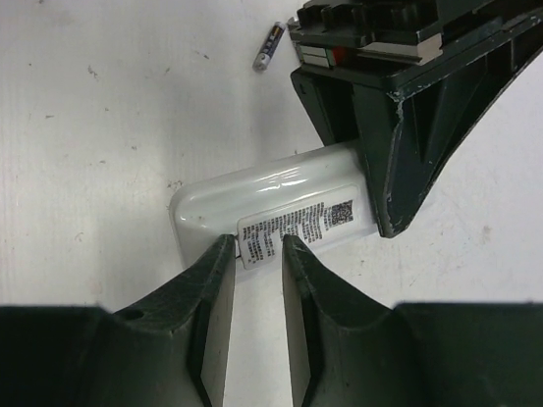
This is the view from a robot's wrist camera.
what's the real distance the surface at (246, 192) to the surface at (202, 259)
Roughly 42 mm in a straight line.

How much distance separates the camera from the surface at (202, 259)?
It's about 114 mm away.

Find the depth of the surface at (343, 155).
That's 163 mm.

